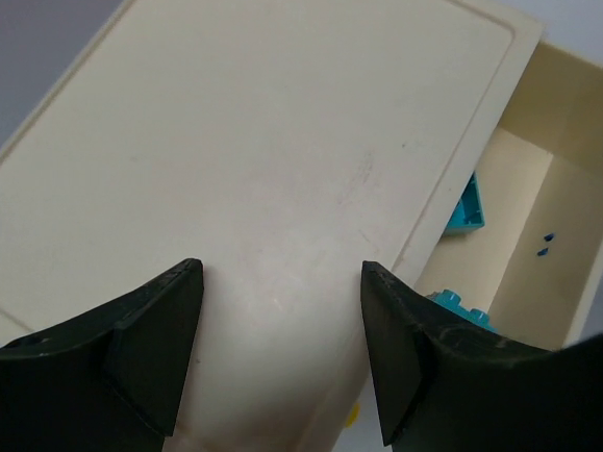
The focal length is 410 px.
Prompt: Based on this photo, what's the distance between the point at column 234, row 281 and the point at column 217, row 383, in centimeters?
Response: About 4 centimeters.

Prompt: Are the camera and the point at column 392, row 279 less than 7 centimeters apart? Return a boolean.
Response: False

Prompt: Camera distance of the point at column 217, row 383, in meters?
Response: About 0.14 meters.

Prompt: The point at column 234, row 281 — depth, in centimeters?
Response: About 15 centimeters.

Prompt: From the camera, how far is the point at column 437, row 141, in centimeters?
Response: About 17 centimeters.

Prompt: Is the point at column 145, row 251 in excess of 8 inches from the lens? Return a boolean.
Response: False

